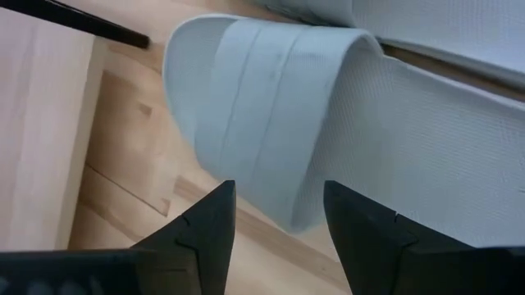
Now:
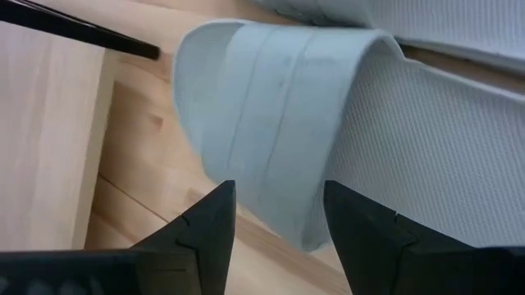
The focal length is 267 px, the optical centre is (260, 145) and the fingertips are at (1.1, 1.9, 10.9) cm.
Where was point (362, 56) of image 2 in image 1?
[345, 52]
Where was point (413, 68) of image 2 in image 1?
[391, 64]
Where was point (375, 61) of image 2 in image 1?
[357, 57]
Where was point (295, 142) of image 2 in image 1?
[286, 131]
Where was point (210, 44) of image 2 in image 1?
[203, 37]
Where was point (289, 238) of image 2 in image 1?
[279, 221]
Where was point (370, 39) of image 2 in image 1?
[353, 37]
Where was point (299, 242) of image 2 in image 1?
[289, 225]
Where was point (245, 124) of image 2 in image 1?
[237, 119]
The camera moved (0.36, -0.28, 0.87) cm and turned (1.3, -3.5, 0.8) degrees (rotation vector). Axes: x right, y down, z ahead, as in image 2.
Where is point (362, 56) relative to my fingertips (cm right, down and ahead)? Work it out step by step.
In image 1: (345, 52)
Lens distortion: small
Without the rotation = (345, 52) rotated by (-1.3, 3.5, -0.8) degrees = (361, 56)
Parallax in x = 361 - 362 = -1 px, too small to triangulate
Depth ≈ 9.9 cm
Right of the camera = (x - centre x) * depth / focal length = (362 - 260) * 9.9 / 267 = 3.8 cm
Down from the camera = (y - centre y) * depth / focal length = (56 - 145) * 9.9 / 267 = -3.3 cm
From the fingertips = (right, down, depth) - fingertips = (3.8, -3.3, 9.9) - (1.1, 1.9, 10.9) = (2.7, -5.2, -1.0) cm
Between the fingers? no
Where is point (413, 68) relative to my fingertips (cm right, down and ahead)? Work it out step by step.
In image 1: (391, 64)
Lens distortion: small
Without the rotation = (391, 64) rotated by (-1.3, 3.5, -0.8) degrees = (410, 66)
Parallax in x = 410 - 413 = -3 px, too small to triangulate
Depth ≈ 13.1 cm
Right of the camera = (x - centre x) * depth / focal length = (413 - 260) * 13.1 / 267 = 7.5 cm
Down from the camera = (y - centre y) * depth / focal length = (68 - 145) * 13.1 / 267 = -3.8 cm
From the fingertips = (right, down, depth) - fingertips = (7.5, -3.8, 13.1) - (1.1, 1.9, 10.9) = (6.4, -5.7, 2.2) cm
Between the fingers? no
